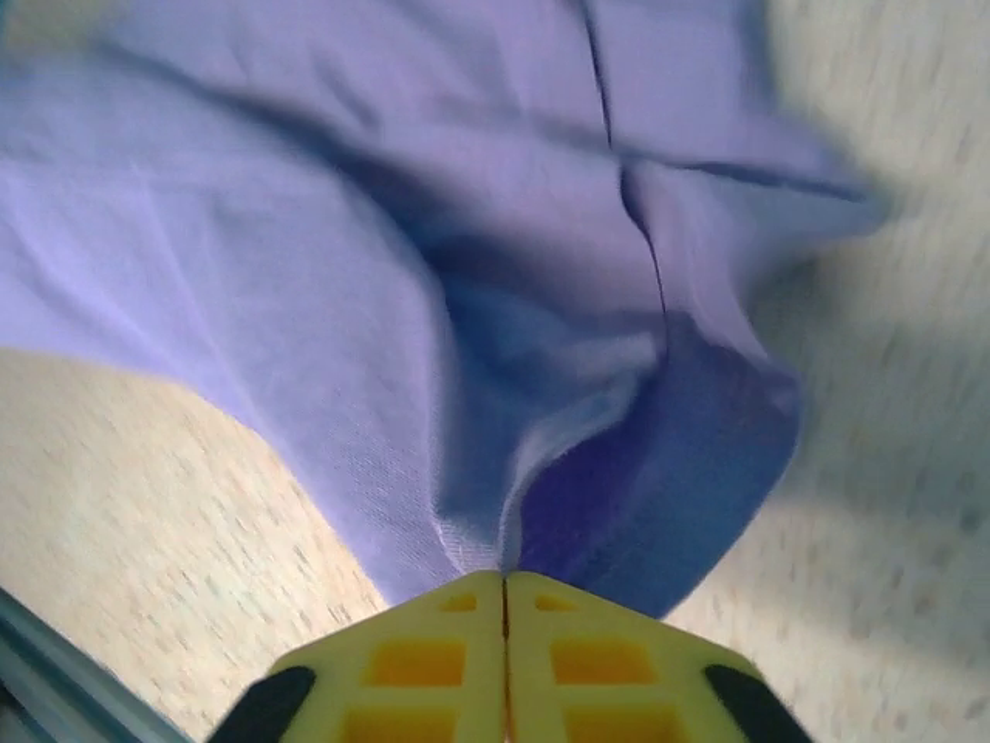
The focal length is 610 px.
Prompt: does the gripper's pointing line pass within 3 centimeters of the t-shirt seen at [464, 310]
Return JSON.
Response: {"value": true}

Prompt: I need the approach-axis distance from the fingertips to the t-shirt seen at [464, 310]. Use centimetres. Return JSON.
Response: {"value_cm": 12.7}

